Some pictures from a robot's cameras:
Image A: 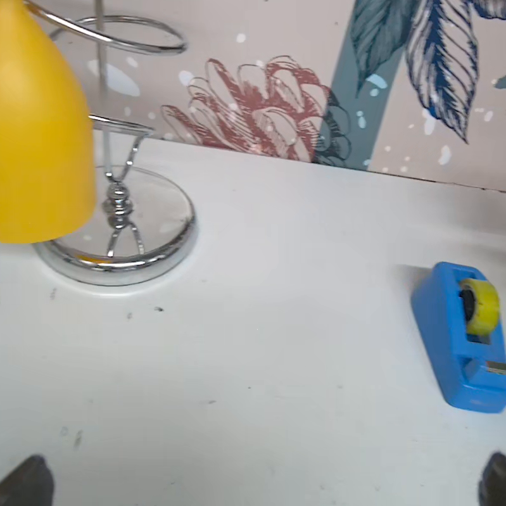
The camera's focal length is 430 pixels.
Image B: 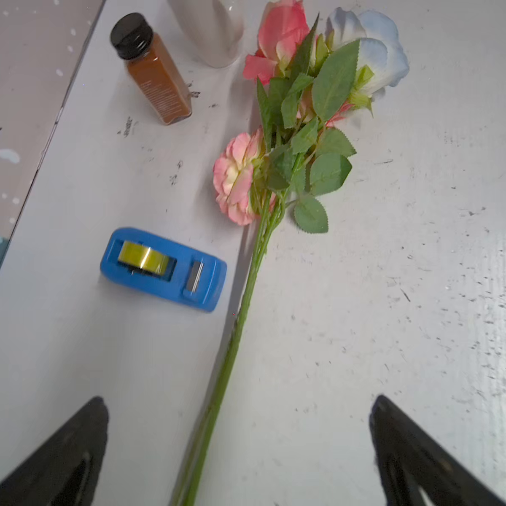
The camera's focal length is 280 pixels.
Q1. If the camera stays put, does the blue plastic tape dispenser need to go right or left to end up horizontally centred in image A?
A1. Left

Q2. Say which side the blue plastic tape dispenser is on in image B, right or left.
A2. Left

